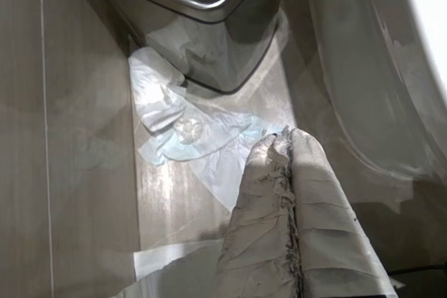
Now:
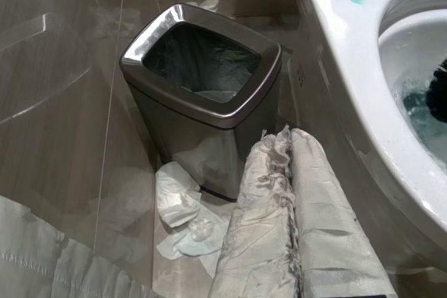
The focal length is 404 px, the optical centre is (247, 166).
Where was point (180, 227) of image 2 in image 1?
[163, 129]
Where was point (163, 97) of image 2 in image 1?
out of view
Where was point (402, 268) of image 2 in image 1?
[419, 174]
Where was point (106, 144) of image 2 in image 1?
[46, 48]
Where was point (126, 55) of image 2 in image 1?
out of view
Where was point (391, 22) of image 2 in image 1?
out of view
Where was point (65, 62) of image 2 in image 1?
out of view
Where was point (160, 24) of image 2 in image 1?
out of view
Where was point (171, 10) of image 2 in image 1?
out of view
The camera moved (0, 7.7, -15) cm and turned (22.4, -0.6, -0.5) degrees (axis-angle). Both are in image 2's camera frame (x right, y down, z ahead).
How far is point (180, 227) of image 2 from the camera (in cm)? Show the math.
In image 1: (163, 129)
Lens distortion: small
With the camera's turn undone = (163, 129) rotated by (-22.4, 0.6, 0.5) degrees = (164, 290)
Shift in y = 290 − 227 = 63 px
Pixels from centre = 290 − 166 = 124 px
Depth = (focal length × move down − pixels from centre × move ahead) / shift = (404 × 7.7 − 124 × (-15)) / 63 = (3110.8 − (-1860)) / 63 = 4970.8 / 63 = 78.9 cm
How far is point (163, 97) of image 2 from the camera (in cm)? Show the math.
In image 1: out of view, so can't triangulate
Depth by eye ≈ 60.4 cm
